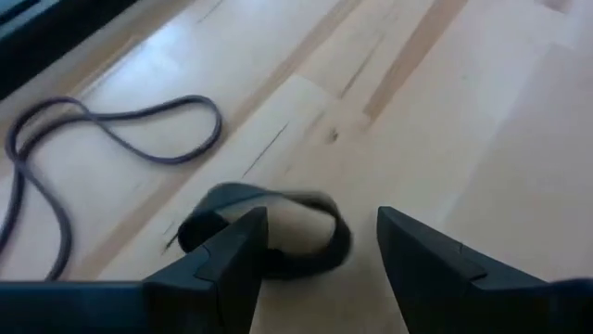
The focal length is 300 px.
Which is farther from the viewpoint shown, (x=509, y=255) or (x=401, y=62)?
(x=401, y=62)

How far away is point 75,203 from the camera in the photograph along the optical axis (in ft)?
0.378

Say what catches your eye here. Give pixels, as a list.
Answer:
- black rubber band (269, 231)

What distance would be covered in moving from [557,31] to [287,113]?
0.140m

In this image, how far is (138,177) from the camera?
4.69 inches

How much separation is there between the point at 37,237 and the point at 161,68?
85 mm

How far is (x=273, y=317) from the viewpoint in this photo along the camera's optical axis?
100 millimetres

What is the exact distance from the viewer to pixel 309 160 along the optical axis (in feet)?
0.397

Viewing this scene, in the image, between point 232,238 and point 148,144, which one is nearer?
point 232,238

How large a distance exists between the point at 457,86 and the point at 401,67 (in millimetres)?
26

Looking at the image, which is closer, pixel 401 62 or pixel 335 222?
pixel 335 222

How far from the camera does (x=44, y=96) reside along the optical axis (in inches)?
5.29

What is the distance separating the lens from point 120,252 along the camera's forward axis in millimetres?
108

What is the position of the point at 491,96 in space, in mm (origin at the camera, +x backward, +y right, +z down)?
(-132, 86, -32)

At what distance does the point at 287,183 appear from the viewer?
0.117 meters

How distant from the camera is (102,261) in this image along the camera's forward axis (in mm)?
107

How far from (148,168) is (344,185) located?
3.09 inches

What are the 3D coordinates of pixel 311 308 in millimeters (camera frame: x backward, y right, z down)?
(-100, 4, 47)
